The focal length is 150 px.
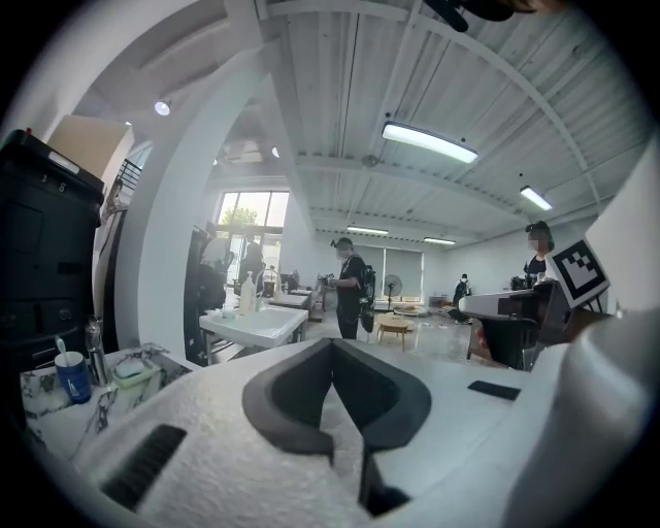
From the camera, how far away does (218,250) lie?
1587 millimetres

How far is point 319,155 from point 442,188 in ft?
6.621

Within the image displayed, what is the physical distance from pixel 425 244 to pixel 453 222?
1.506m

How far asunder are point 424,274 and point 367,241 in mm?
2252

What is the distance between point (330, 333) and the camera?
306.9 centimetres

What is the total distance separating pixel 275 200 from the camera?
502.8cm

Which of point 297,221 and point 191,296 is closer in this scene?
point 191,296

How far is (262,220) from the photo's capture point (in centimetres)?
496.1

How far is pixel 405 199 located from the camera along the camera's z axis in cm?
292.0

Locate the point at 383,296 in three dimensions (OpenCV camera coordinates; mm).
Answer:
(1794, 1139, 5057)

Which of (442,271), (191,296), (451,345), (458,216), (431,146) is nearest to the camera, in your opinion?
(191,296)

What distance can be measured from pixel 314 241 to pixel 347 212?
160.8 cm

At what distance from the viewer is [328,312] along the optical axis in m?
4.788

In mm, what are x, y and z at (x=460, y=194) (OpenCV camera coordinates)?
(2201, -1160, 2053)

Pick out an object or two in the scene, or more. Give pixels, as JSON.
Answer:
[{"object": "blue cup", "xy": [72, 376]}]

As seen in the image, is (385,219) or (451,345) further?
(385,219)

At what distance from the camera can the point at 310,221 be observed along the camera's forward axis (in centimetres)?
416.1

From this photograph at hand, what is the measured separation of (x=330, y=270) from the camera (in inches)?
194.83
